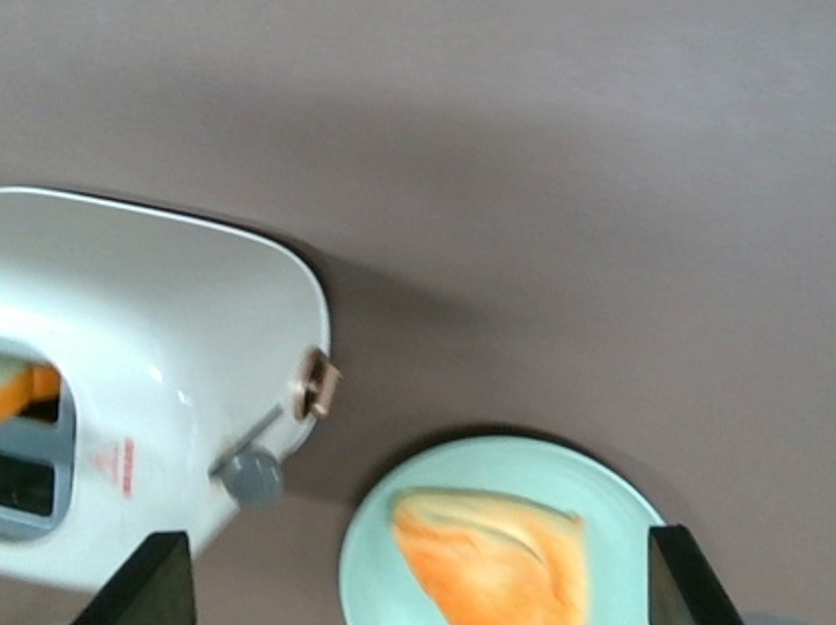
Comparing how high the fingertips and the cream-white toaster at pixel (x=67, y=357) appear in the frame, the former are lower.
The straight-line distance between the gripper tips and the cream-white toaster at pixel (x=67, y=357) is 19.8 cm.
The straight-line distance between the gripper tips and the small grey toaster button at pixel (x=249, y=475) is 17.8 cm.
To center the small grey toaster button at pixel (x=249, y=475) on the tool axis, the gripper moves 8.2 cm left and 5.4 cm down.
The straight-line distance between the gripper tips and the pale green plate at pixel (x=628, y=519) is 31.6 cm.
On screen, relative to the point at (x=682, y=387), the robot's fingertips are lower.
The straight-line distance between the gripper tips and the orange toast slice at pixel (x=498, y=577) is 28.5 cm.
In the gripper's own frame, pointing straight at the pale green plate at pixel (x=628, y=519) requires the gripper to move down.
